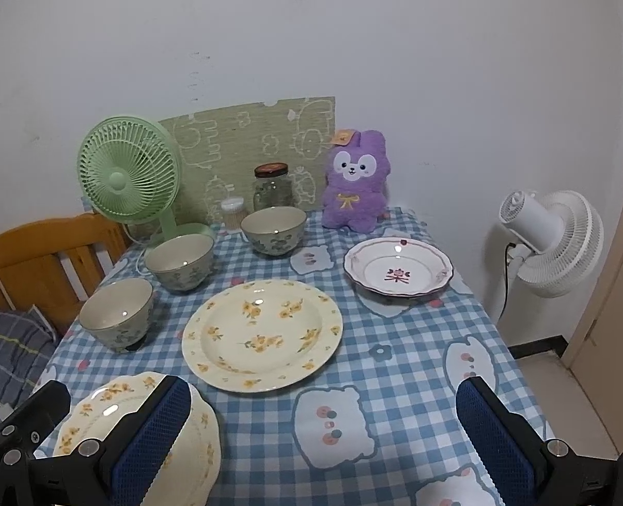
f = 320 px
For this image, determine the depth of pixel (76, 254).

approx. 0.749 metres

Tell me: pixel (454, 202) or pixel (376, 310), which is nearer the camera?

pixel (376, 310)

How far is pixel (336, 198) from where the picture was taken?

approx. 0.656 metres

